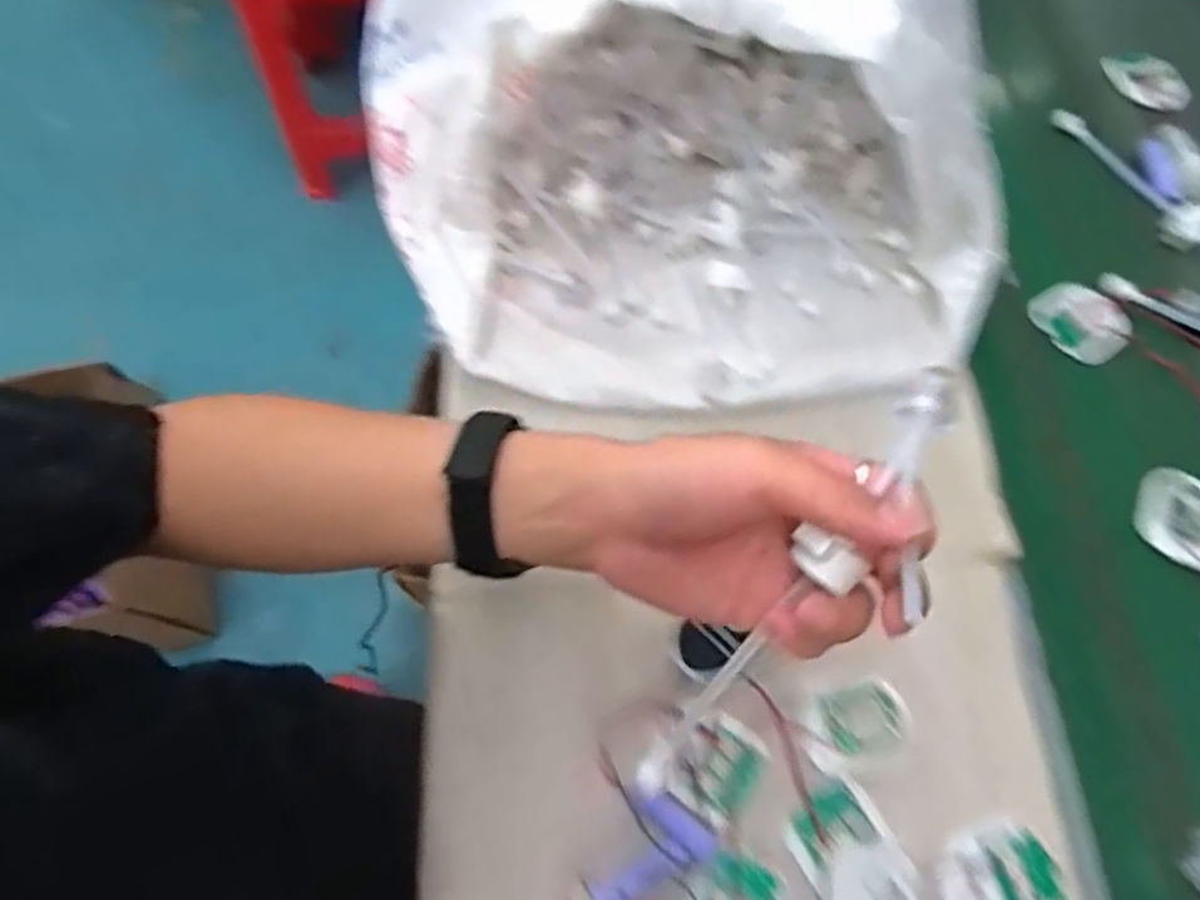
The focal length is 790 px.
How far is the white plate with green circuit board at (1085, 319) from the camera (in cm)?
56.4
